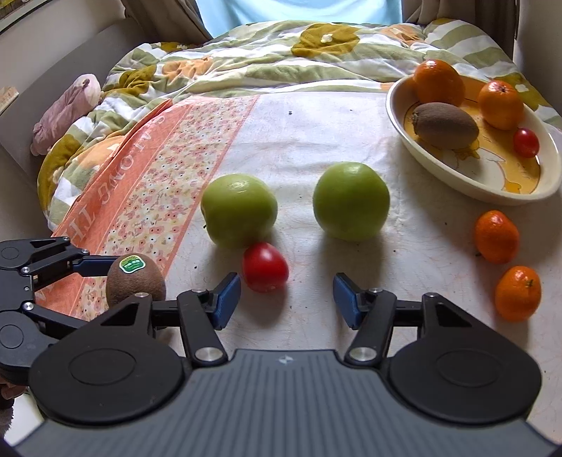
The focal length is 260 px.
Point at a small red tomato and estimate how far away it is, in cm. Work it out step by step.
Pixel: (264, 265)
Edges: (255, 244), (272, 290)
Size in pixels = √((272 − 255)² + (290 − 244)²) = 49 px
Real size ≈ 3.3 cm
Depth = focal length × real size ÷ size in pixels = 260 × 3.3 ÷ 49 = 17.5 cm
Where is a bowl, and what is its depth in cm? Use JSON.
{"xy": [487, 170], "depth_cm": 18.5}
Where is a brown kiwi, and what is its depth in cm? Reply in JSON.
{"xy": [442, 124], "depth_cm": 18.6}
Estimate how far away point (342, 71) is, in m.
0.672
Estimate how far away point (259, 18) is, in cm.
120.7
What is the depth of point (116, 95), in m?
0.830
